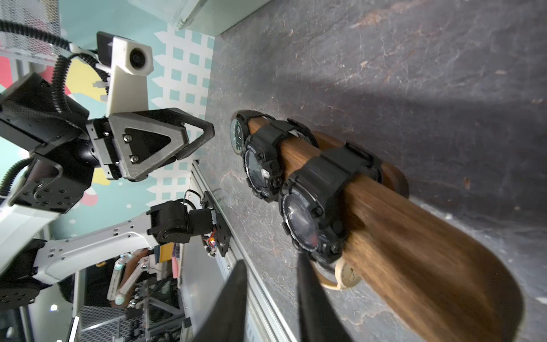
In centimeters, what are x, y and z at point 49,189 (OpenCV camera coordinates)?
(-29.7, 3.0, 25.9)

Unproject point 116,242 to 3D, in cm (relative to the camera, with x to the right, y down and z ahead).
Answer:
(-31.4, 14.9, 39.4)

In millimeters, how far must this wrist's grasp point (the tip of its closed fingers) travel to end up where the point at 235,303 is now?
24

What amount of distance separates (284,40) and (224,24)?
0.23 meters

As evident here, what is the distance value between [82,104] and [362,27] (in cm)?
70.3

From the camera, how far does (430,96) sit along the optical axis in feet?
0.49

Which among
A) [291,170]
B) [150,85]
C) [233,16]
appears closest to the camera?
[291,170]

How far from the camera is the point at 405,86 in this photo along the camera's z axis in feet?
0.54

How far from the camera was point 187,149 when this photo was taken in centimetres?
26.1

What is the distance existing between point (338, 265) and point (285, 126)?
0.13 meters

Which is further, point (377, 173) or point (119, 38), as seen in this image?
point (119, 38)

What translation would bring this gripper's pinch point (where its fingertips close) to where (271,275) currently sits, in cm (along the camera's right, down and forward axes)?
(0.4, 11.9, 22.1)

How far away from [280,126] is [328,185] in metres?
0.08

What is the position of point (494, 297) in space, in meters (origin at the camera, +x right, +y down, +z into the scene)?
(0.082, 0.045, 0.069)

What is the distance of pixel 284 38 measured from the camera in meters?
0.30

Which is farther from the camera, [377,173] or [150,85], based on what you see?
[150,85]

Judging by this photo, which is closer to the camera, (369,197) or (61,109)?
(369,197)

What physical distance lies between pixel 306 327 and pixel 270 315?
304mm

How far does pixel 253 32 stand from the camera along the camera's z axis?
1.250 feet

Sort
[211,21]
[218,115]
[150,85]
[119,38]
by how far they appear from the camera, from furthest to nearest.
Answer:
[150,85]
[218,115]
[211,21]
[119,38]

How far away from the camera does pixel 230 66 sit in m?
0.48

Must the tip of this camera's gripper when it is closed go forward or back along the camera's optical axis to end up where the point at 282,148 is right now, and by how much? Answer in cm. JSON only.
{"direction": "forward", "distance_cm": 6.3}

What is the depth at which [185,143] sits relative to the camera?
19.9cm

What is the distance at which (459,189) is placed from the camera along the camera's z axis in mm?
136

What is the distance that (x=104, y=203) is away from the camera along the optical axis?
0.65 m

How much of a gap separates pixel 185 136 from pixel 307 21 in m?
0.22

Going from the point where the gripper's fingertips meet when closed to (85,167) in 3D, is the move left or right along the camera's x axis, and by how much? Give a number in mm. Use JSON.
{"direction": "left", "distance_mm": 260}
